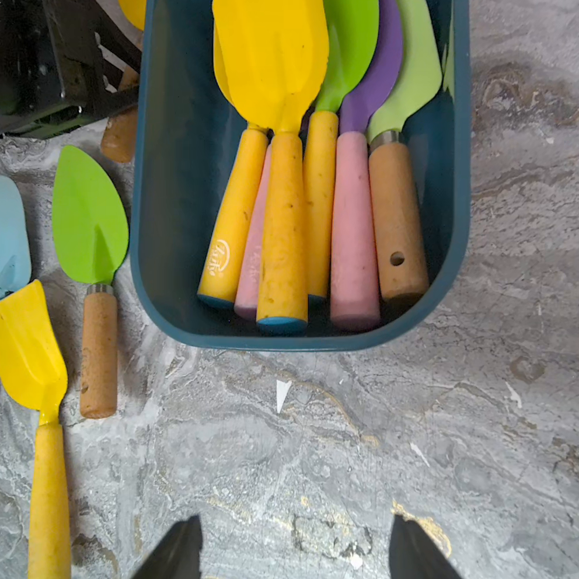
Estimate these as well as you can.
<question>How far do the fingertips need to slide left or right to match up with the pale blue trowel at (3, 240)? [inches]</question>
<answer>Just about 9.9 in left.</answer>
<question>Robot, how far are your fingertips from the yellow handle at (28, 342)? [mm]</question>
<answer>About 292 mm from the yellow handle at (28, 342).</answer>
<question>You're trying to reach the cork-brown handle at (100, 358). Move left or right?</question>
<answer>Left for the cork-brown handle at (100, 358).</answer>
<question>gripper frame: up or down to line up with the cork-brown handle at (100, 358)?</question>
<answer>Go down.</answer>
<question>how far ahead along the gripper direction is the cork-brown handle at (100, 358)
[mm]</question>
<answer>157 mm ahead.</answer>
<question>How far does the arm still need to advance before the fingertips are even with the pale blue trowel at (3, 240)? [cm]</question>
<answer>Around 25.9 cm forward.</answer>
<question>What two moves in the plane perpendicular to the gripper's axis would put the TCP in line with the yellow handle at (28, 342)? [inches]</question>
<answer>The gripper should go 8.2 in left and 2.4 in down.</answer>
